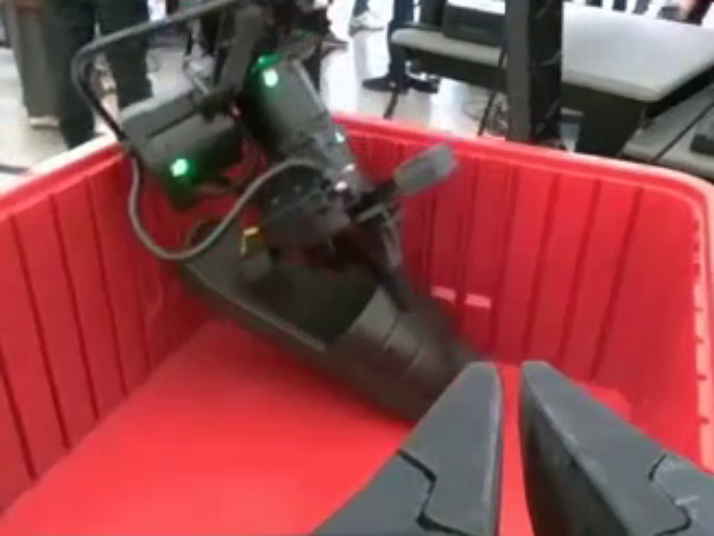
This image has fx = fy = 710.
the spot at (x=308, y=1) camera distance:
18.3 inches.
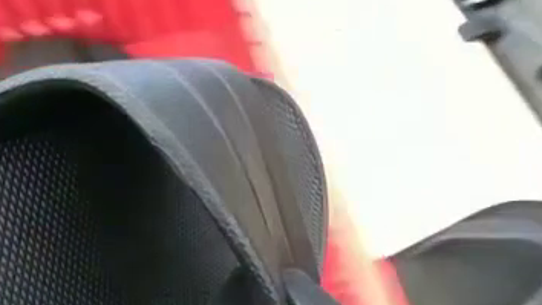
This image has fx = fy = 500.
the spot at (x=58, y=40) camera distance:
22.4 inches.
